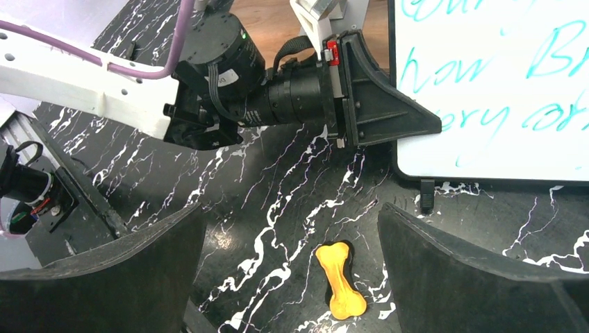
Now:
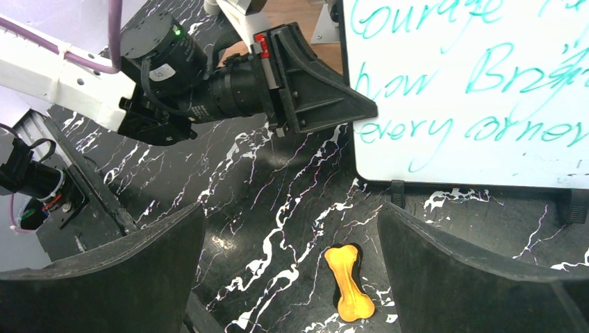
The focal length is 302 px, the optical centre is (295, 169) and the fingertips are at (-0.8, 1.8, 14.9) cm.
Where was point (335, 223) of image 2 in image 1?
[326, 220]
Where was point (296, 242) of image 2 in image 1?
[288, 240]
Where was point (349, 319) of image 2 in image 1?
[341, 317]
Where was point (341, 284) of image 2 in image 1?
[333, 282]
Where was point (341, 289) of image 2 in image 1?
[333, 287]
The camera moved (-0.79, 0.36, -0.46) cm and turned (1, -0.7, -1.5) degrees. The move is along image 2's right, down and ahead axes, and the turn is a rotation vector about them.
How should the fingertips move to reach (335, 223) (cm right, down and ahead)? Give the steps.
Same point in image 1: (326, 220)
Lens distortion: small
Corrected for the turn = (326, 220) rotated by (-1, 0.7, 1.5) degrees = (328, 226)
Shift in x = 328 - 335 = -7 px, too small to triangulate
Estimated depth ~ 35.9 cm
Right of the camera = (x - centre x) * depth / focal length = (335 - 295) * 35.9 / 302 = 4.8 cm
Down from the camera = (y - centre y) * depth / focal length = (223 - 169) * 35.9 / 302 = 6.4 cm
From the fingertips = (right, down, depth) - fingertips = (4.8, 6.4, 35.9) - (-0.8, 1.8, 14.9) = (5.6, 4.6, 21.0) cm
Between the fingers? no
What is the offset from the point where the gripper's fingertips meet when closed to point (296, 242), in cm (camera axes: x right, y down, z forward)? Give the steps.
Same point in image 1: (288, 240)
Lens distortion: small
Corrected for the turn = (288, 240) rotated by (-1, 0.7, 1.5) degrees = (290, 245)
Shift in x = 290 - 296 = -6 px, too small to triangulate
Estimated depth ~ 36.6 cm
Right of the camera = (x - centre x) * depth / focal length = (296 - 295) * 36.6 / 302 = 0.1 cm
Down from the camera = (y - centre y) * depth / focal length = (242 - 169) * 36.6 / 302 = 8.8 cm
From the fingertips = (right, down, depth) - fingertips = (0.1, 8.8, 36.6) - (-0.8, 1.8, 14.9) = (0.9, 7.0, 21.7) cm
Between the fingers? no
